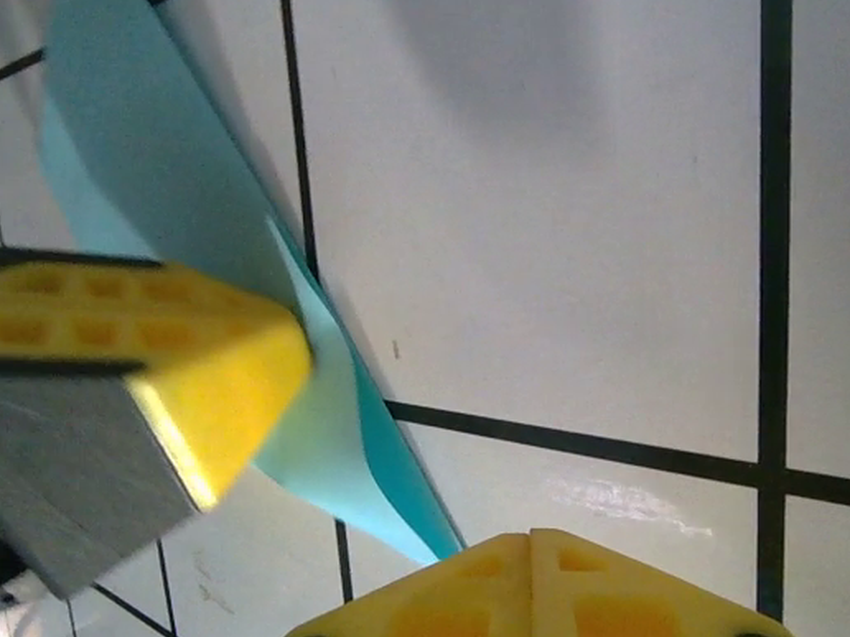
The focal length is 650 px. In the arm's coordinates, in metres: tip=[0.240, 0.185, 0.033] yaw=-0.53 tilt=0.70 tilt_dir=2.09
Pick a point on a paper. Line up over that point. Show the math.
Paper: at (149, 176)
Spot straight below the gripper: (606, 512)
Gap right in the picture ~ -0.142 m
Gap up in the picture ~ 0.068 m
Picture right, in the arm's axes = (cos(yaw), sin(yaw)) = (cos(-0.53), sin(-0.53)) = (0.863, -0.506)
Picture up, in the arm's axes = (-sin(yaw), cos(yaw)) = (0.506, 0.863)
Move = gap right * picture right + gap up * picture up = -0.142 * (0.863, -0.506) + 0.068 * (0.506, 0.863) = (-0.088, 0.131) m
Target = tip + move = (0.240, 0.185) + (-0.088, 0.131) = (0.152, 0.316) m
Distance to move = sqrt((-0.088)**2 + 0.131**2) = 0.158 m
Lined up to begin with (within 0.02 m)? 0.158 >= 0.02, so no
